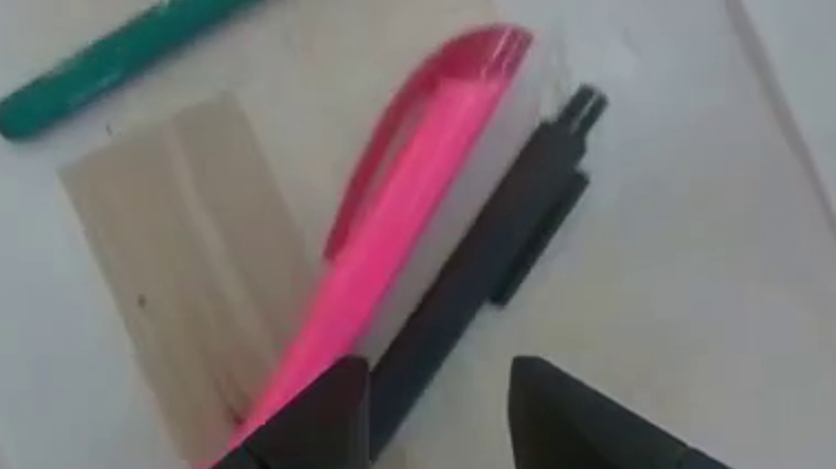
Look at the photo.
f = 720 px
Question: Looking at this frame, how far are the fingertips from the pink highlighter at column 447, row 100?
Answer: Approximately 5 centimetres.

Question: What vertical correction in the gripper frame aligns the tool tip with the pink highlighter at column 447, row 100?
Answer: 4 centimetres up.

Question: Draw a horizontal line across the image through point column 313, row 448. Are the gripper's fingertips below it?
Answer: No.

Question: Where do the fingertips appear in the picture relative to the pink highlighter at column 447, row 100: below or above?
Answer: Below.

